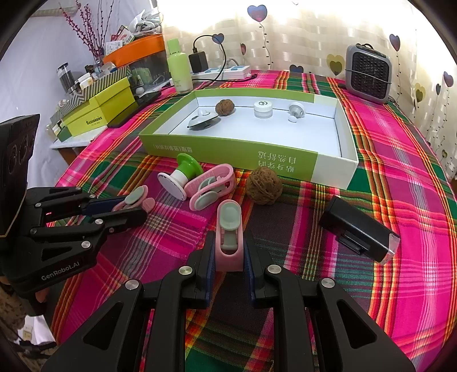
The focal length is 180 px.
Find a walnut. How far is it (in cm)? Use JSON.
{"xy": [264, 186], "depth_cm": 12.8}
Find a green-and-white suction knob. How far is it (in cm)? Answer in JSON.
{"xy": [178, 175], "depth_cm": 15.2}
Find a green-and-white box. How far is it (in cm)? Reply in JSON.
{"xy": [228, 151], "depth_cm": 16.1}
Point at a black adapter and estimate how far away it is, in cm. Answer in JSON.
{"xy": [198, 62], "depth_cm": 41.1}
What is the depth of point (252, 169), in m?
0.168
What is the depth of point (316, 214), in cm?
13.0
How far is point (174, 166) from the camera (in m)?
0.197
